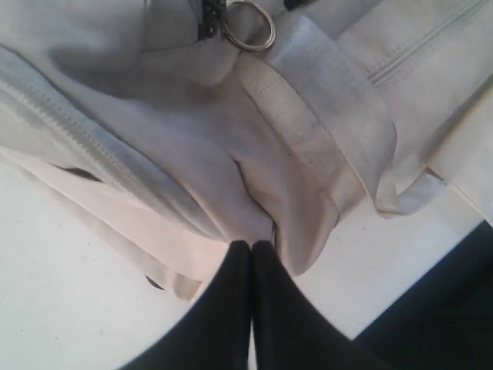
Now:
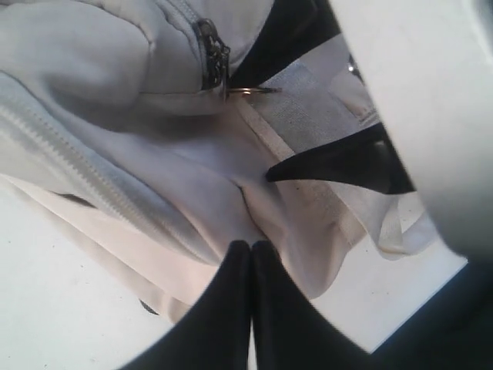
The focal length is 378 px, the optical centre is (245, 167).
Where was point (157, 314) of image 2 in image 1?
[163, 289]
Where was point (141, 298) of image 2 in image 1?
[147, 274]
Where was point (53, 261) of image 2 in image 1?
[60, 240]
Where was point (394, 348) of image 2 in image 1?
[393, 320]
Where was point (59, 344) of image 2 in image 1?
[68, 318]
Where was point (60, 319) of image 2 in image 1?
[69, 295]
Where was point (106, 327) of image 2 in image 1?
[114, 303]
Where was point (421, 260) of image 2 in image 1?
[421, 236]
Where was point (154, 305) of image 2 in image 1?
[159, 281]
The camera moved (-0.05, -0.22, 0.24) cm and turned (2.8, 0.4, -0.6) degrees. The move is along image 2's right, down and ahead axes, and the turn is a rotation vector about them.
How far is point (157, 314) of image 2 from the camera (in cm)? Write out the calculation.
In image 1: (163, 289)
Lens distortion: small
With the camera's turn undone = (163, 289) rotated by (-2.8, -0.4, 0.6) degrees = (157, 309)
Shift in y = 309 - 314 = -5 px, too small to triangulate
Depth ≈ 25.9 cm
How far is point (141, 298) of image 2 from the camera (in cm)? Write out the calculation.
In image 1: (147, 274)
Lens distortion: small
With the camera's turn undone = (147, 274) rotated by (-2.8, -0.4, 0.6) degrees = (141, 293)
Shift in y = 293 - 298 = -5 px, too small to triangulate
Depth ≈ 25.3 cm
